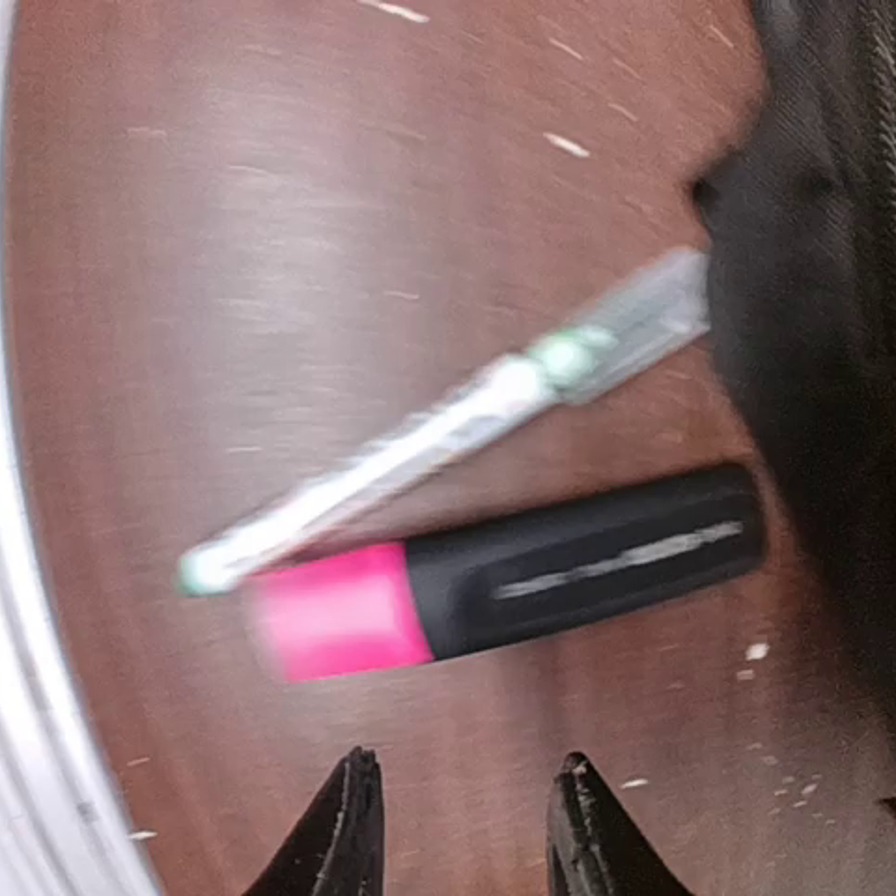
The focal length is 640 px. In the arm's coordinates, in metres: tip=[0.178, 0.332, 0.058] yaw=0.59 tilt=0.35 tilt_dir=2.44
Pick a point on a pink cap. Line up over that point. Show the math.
Pink cap: pixel (336, 615)
Where the gripper would land: (485, 669)
Error right in the picture ≈ -0.029 m
Error up in the picture ≈ 0.018 m
Picture right, in the arm's axes = (cos(yaw), sin(yaw)) = (cos(0.59), sin(0.59)) = (0.831, 0.556)
Picture up, in the arm's axes = (-sin(yaw), cos(yaw)) = (-0.556, 0.831)
Move = error right × picture right + error up × picture up = -0.029 × (0.831, 0.556) + 0.018 × (-0.556, 0.831) = (-0.034, -0.001) m
Target = tip + move = (0.178, 0.332) + (-0.034, -0.001) = (0.144, 0.331) m
Length of the move = √((-0.034)² + (-0.001)²) = 0.034 m
Lined up to begin with (within 0.02 m)? 0.034 ≥ 0.02, so no
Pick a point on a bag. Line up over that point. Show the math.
Bag: pixel (876, 223)
Where the gripper would land: (485, 669)
Error right in the picture ≈ 0.090 m
Error up in the picture ≈ 0.100 m
Picture right, in the arm's axes = (cos(yaw), sin(yaw)) = (cos(0.59), sin(0.59)) = (0.831, 0.556)
Picture up, in the arm's axes = (-sin(yaw), cos(yaw)) = (-0.556, 0.831)
Move = error right × picture right + error up × picture up = 0.090 × (0.831, 0.556) + 0.100 × (-0.556, 0.831) = (0.019, 0.133) m
Target = tip + move = (0.178, 0.332) + (0.019, 0.133) = (0.197, 0.465) m
Length of the move = √(0.019² + 0.133²) = 0.134 m
Lined up to begin with (within 0.02 m)? 0.134 ≥ 0.02, so no
